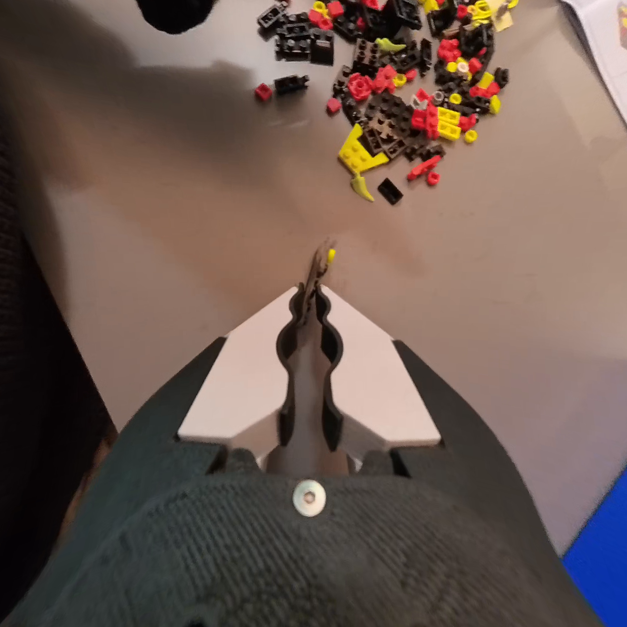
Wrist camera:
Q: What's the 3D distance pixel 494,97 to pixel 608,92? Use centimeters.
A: It's about 11 cm.
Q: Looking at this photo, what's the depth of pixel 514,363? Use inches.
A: Its depth is about 7 in.
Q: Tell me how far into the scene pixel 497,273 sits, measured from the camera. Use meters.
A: Approximately 0.19 m.
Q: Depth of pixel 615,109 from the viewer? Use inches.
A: Maybe 8 in.
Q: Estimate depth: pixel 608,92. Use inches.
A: Roughly 8 in from the viewpoint.
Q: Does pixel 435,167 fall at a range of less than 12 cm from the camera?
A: no
